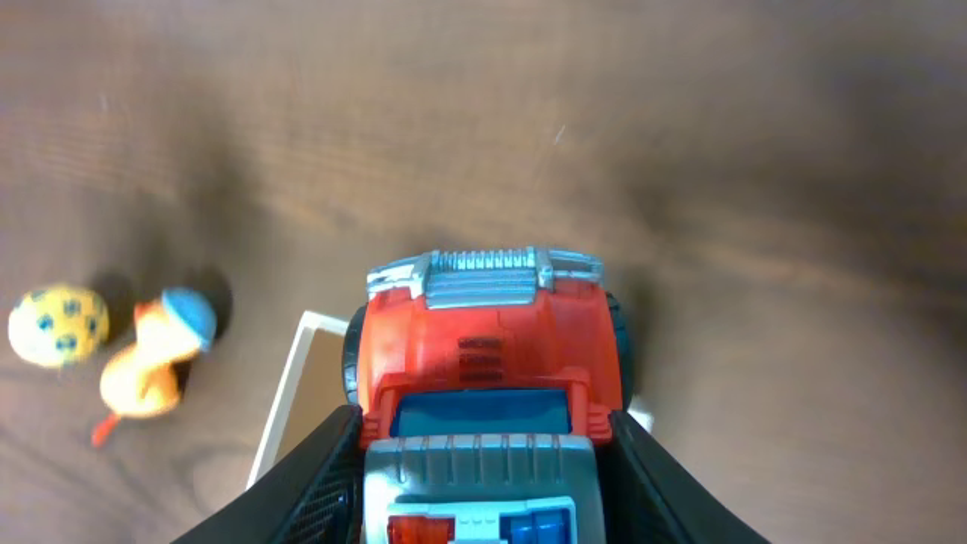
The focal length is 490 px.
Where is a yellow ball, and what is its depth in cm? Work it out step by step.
Pixel: (58, 316)
Edge pixels: (58, 284), (58, 366)
Size in the image = 366 - 284 = 82 px
True size: about 6.6 cm
Depth = focal length * true size / size in the image = 490 * 6.6 / 82 = 39.4 cm
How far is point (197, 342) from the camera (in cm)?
37.3
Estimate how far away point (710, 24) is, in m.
0.340
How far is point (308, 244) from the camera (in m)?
0.398
